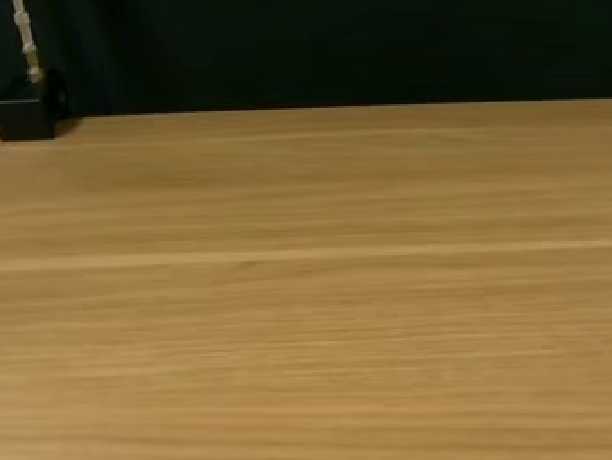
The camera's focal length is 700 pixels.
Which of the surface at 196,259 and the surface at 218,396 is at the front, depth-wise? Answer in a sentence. Between the surface at 196,259 and the surface at 218,396, the one closer to the camera is the surface at 218,396.
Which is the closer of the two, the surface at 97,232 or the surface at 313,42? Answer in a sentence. For the surface at 97,232 versus the surface at 313,42, closer to the camera is the surface at 97,232.
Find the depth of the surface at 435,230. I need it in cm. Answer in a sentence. In camera coordinates, the surface at 435,230 has a depth of 43.8 cm.
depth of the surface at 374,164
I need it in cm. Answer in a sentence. The depth of the surface at 374,164 is 52.3 cm.
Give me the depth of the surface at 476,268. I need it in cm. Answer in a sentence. The camera is separated from the surface at 476,268 by 40.3 cm.
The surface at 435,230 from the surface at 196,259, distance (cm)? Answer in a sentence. The estimated distance from the surface at 196,259 to the surface at 435,230 is 14.9 cm.
